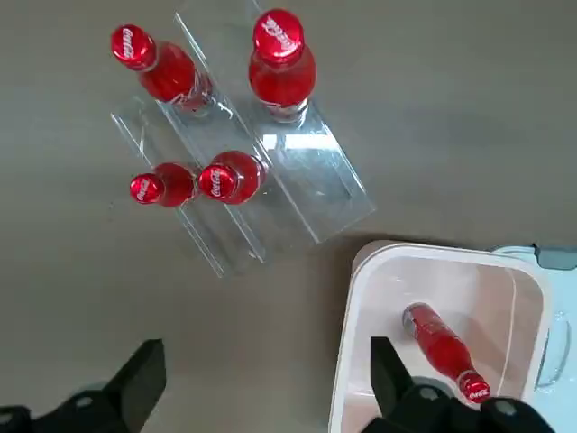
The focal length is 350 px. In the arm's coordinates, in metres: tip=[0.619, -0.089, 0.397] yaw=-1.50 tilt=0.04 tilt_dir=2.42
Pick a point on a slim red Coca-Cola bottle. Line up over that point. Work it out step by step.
Slim red Coca-Cola bottle: at (167, 71)
Where the gripper would land: (291, 217)
Offset right in the image ≈ -0.098 m
Offset up in the image ≈ 0.157 m
Image right, in the arm's axes = (cos(yaw), sin(yaw)) = (cos(-1.50), sin(-1.50)) = (0.071, -0.997)
Image up, in the arm's axes = (-sin(yaw), cos(yaw)) = (0.997, 0.071)
Move = offset right × image right + offset up × image up = -0.098 × (0.071, -0.997) + 0.157 × (0.997, 0.071) = (0.150, 0.109) m
New position = tip + move = (0.619, -0.089) + (0.150, 0.109) = (0.769, 0.020) m
Length of the move = √(0.150² + 0.109²) = 0.185 m
Lined up already (within 0.02 m)? 0.185 ≥ 0.02, so no
